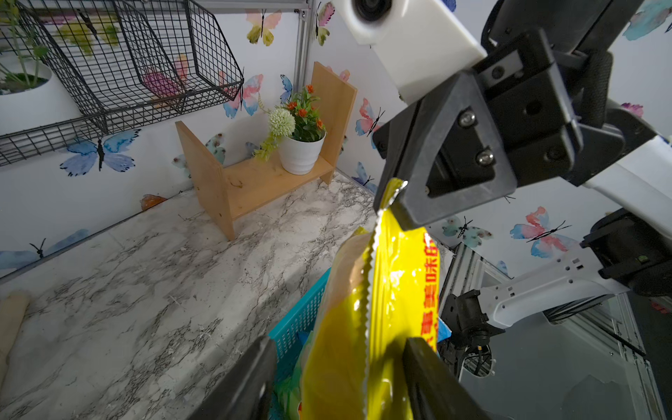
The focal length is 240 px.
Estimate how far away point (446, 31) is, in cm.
11.7
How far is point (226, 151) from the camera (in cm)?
71.5
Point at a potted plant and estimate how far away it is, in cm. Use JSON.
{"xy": [297, 134], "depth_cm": 61.0}
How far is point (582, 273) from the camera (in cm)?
33.9
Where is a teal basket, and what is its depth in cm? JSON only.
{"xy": [297, 321], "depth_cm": 43.3}
